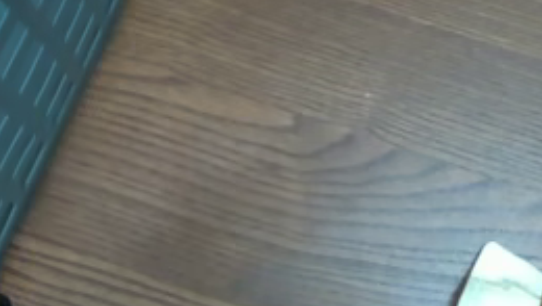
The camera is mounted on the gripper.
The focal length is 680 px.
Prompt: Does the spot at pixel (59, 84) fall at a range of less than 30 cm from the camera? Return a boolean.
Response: false

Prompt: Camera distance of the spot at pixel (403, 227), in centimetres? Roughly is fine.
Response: Around 42 cm.

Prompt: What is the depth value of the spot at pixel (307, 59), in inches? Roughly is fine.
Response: Around 18 in.

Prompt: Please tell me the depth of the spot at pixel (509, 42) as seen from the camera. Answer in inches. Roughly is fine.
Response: Maybe 17 in.

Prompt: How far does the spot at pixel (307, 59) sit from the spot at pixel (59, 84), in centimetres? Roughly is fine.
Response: Straight line: 16 cm.

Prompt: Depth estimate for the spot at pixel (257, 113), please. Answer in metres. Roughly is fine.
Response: The depth is 0.44 m.

